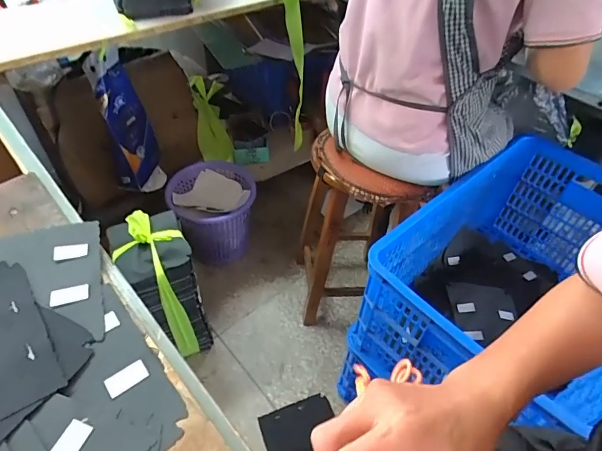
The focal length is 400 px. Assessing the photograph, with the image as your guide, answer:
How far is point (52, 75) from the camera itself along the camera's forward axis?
1588 millimetres

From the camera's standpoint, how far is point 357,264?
1465mm

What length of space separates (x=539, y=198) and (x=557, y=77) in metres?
0.482

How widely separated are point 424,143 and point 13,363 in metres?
0.697

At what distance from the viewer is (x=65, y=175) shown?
1.487m

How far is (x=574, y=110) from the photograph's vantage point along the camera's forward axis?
113.6 cm

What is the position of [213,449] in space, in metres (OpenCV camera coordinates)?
(-0.077, 0.195, 0.352)

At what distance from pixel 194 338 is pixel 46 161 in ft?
2.270

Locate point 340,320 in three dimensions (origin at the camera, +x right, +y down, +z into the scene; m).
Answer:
(0.128, 0.311, 1.325)

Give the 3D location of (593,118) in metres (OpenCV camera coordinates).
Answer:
(0.836, -0.307, 1.153)

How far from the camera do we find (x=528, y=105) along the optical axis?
1.106m

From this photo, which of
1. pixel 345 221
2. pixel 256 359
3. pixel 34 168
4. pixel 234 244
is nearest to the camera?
pixel 34 168

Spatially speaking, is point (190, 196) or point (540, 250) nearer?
point (540, 250)

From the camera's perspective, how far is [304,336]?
1.282 metres

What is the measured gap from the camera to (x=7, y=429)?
0.342m

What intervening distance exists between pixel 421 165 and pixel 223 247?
789mm

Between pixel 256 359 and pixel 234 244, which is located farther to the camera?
pixel 234 244

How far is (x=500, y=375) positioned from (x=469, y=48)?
0.519 meters

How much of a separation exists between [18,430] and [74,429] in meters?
0.044

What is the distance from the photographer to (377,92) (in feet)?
2.511

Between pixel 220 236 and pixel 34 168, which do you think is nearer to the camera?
pixel 34 168

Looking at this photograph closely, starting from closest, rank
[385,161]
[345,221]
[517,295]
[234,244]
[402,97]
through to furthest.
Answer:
[402,97]
[385,161]
[517,295]
[234,244]
[345,221]

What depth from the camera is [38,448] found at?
33.6cm
